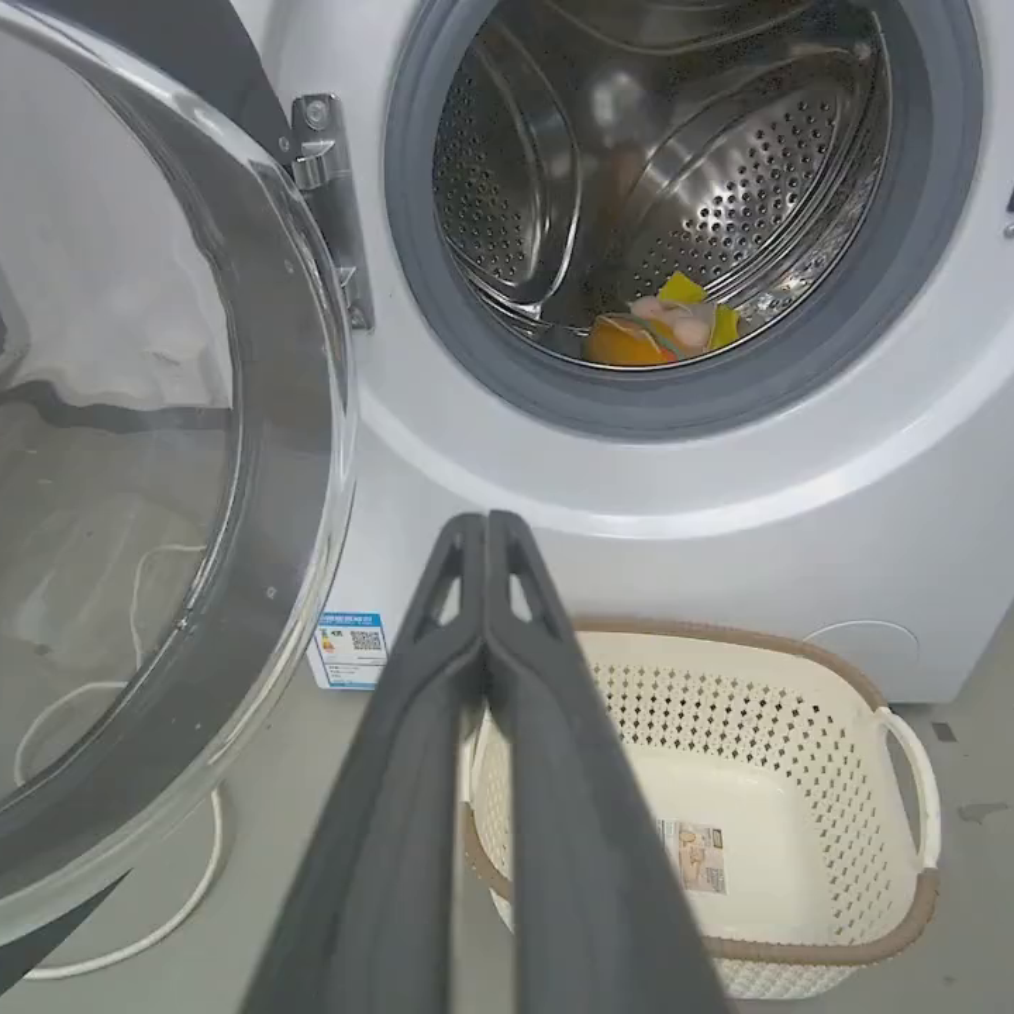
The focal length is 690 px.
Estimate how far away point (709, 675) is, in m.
0.586
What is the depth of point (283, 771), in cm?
65.8
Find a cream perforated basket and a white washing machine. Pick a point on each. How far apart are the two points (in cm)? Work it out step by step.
Cream perforated basket: pixel (865, 789), depth ≈ 49.7 cm
White washing machine: pixel (793, 465), depth ≈ 50.6 cm
Difference in the image plane ≈ 24.3 cm
Depth difference = 50.6 - 49.7 = 0.9 cm
Total distance = sqrt(difference in the image plane^2 + depth difference^2) = sqrt(24.3^2 + 0.9^2) = 24.3 cm
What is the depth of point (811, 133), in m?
0.674
